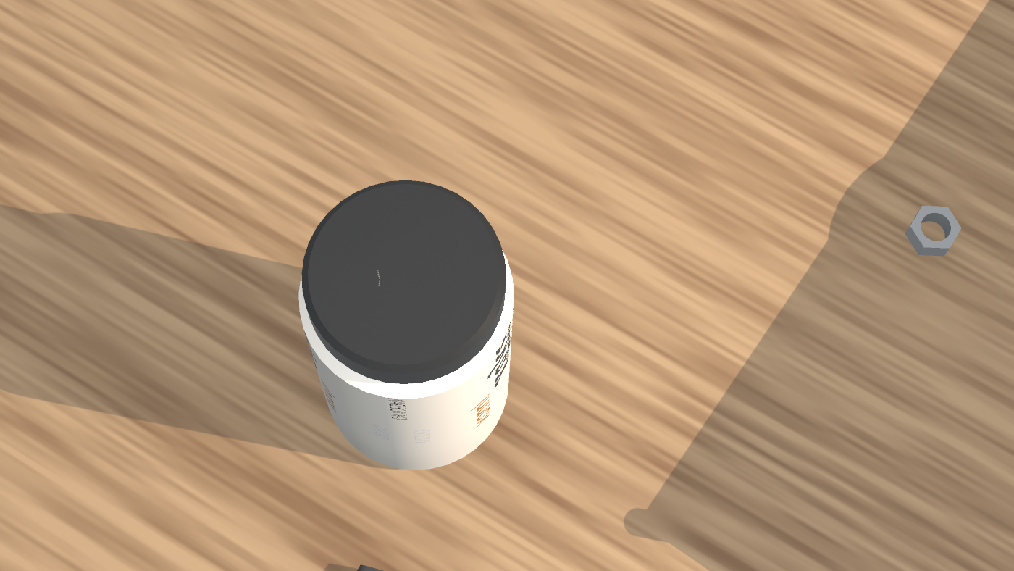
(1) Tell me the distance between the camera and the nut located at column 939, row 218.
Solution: It's 637mm away.
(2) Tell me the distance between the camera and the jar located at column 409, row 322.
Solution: It's 500mm away.
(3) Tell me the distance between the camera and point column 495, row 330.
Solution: It's 517mm away.
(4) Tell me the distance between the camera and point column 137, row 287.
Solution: It's 629mm away.
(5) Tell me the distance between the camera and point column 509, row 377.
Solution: It's 620mm away.
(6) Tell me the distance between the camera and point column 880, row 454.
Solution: It's 613mm away.
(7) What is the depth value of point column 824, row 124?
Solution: The camera is 653mm from point column 824, row 124.
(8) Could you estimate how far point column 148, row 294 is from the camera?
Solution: Roughly 628mm from the viewpoint.
